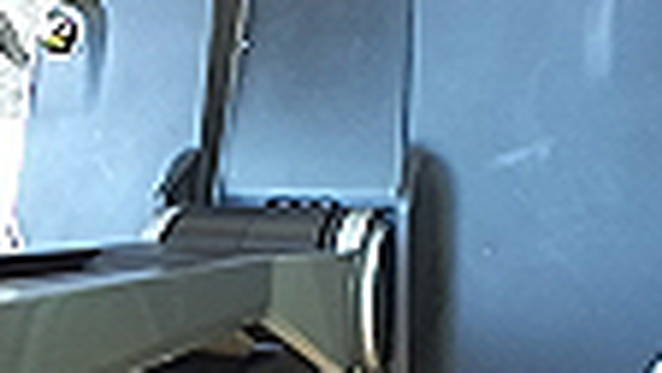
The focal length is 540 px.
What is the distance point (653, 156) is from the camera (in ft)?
1.220

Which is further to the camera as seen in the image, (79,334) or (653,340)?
(653,340)

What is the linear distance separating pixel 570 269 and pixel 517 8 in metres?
0.204

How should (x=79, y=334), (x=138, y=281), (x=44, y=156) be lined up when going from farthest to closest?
(x=44, y=156)
(x=138, y=281)
(x=79, y=334)

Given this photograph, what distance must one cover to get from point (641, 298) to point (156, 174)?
1.390ft

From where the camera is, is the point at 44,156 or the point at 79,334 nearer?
the point at 79,334

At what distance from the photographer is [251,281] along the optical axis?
249mm

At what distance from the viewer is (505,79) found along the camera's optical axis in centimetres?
41.5

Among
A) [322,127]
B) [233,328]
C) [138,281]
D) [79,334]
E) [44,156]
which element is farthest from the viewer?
[44,156]

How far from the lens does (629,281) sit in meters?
0.363

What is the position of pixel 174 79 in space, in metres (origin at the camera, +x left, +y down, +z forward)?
(0.156, -0.106, 0.534)

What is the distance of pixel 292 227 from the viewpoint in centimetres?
36.4

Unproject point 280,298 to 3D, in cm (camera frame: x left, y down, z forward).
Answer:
(2.6, 5.9, 27.6)

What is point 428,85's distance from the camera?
0.435 metres

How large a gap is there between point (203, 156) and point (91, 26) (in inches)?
7.95

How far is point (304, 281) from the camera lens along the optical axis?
29.5cm

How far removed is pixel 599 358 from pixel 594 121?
0.548ft

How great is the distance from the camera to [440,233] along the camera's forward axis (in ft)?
1.324

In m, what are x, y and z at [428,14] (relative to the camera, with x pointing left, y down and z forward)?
(-0.081, -0.142, 0.448)

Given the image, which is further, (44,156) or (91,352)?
(44,156)

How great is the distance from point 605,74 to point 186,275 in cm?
33.8

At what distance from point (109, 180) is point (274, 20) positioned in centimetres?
23.2

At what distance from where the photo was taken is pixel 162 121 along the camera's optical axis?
0.531 m
